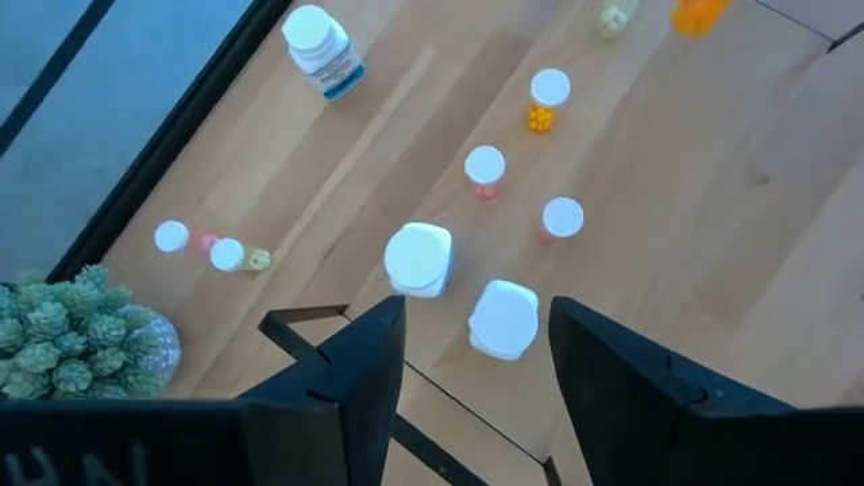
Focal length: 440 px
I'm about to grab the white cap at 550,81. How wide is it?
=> approximately 27 mm
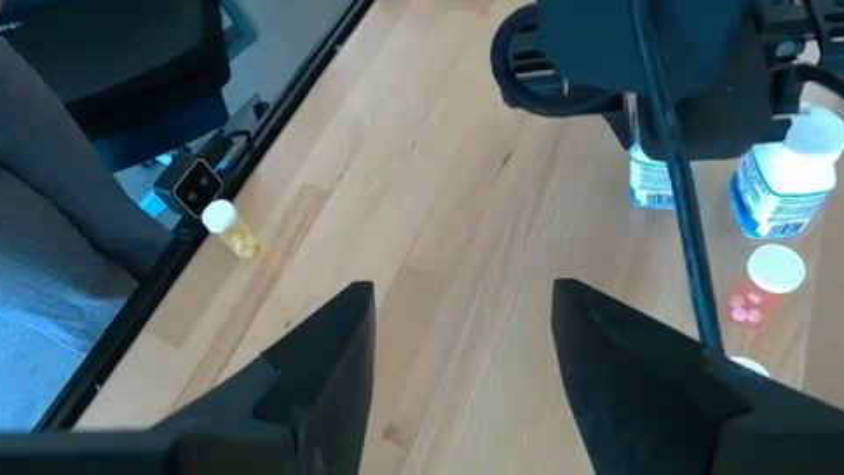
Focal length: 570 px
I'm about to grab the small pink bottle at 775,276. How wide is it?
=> approximately 24 mm
